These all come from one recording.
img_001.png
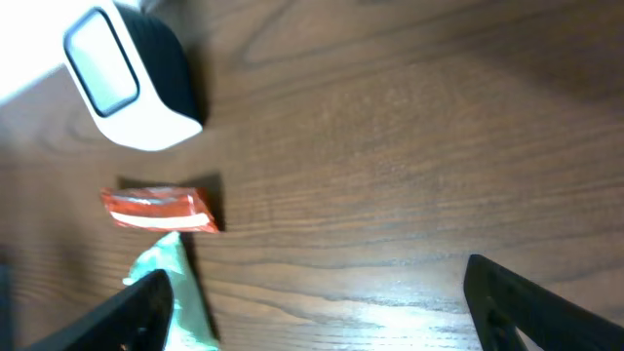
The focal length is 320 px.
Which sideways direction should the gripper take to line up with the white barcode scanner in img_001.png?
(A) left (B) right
A
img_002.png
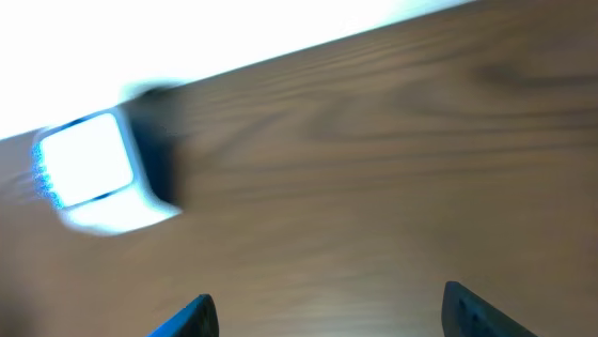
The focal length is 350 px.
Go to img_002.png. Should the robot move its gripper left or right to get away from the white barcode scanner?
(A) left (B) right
B
